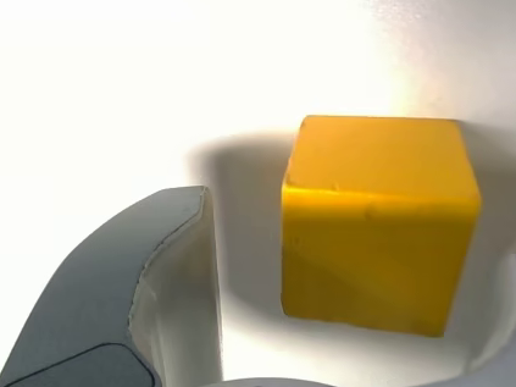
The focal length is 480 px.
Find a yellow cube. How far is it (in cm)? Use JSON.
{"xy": [376, 227], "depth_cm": 10.0}
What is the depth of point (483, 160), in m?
0.129
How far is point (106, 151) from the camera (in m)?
0.163
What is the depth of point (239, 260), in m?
0.175
